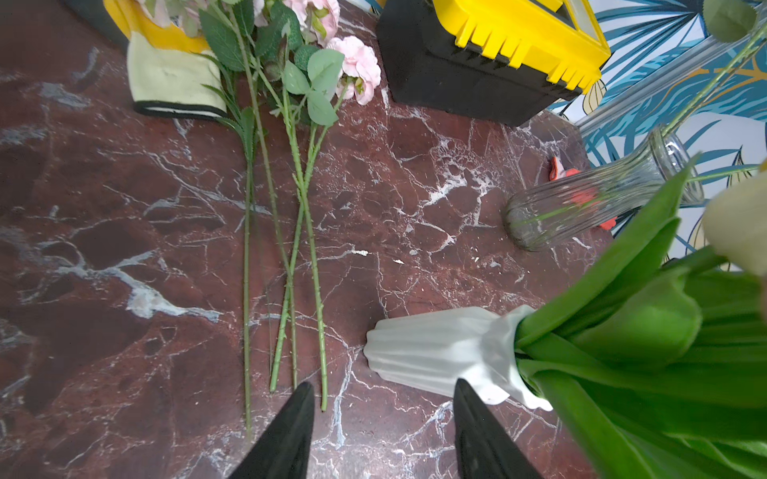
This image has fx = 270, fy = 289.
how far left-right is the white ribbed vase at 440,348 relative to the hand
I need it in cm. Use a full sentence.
Relative to the jaws, the side-to-side position of the white ribbed vase at 440,348 is 4.0 centimetres to the right.
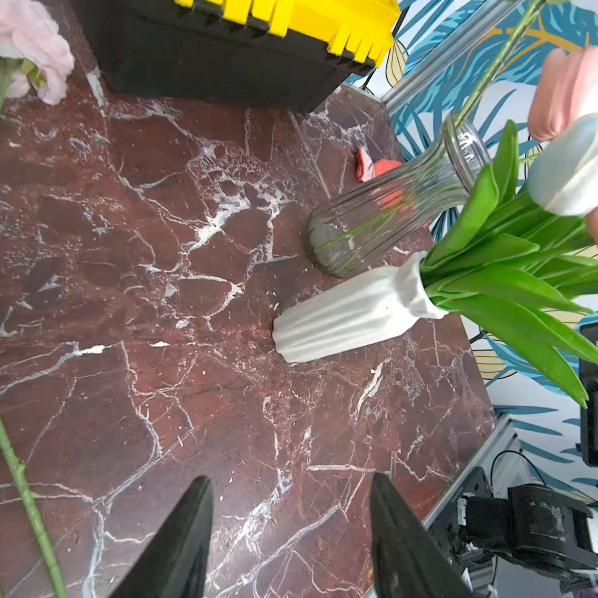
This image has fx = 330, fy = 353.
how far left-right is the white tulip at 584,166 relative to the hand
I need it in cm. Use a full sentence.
Relative to the jaws, the side-to-side position of the white tulip at 584,166 is 12.5 centimetres to the right.
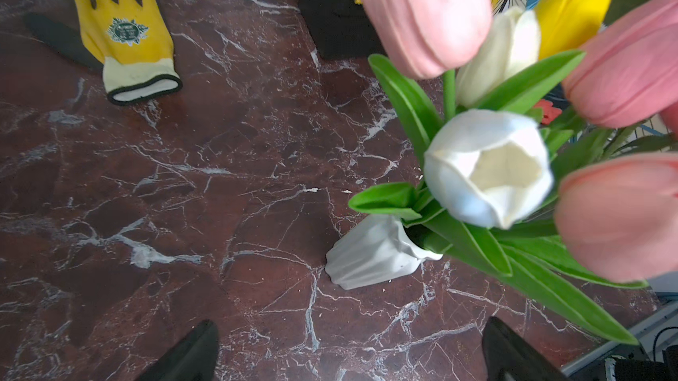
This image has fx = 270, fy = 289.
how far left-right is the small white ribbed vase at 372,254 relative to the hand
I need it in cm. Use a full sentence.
Relative to the jaws, the side-to-side position of the small white ribbed vase at 372,254 is 1.9 centimetres to the right.
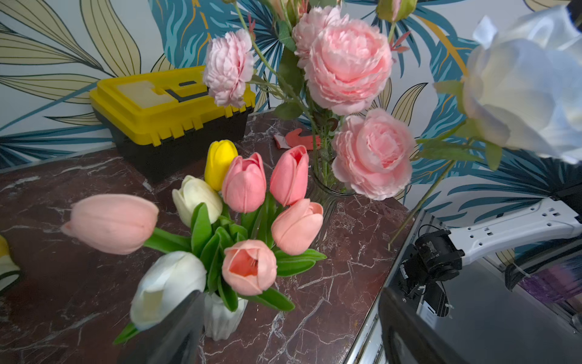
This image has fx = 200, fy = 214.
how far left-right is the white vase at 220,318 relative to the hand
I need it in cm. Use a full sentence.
Relative to the jaws, the side-to-side position of the white vase at 220,318 is 8.7 centimetres to the left.
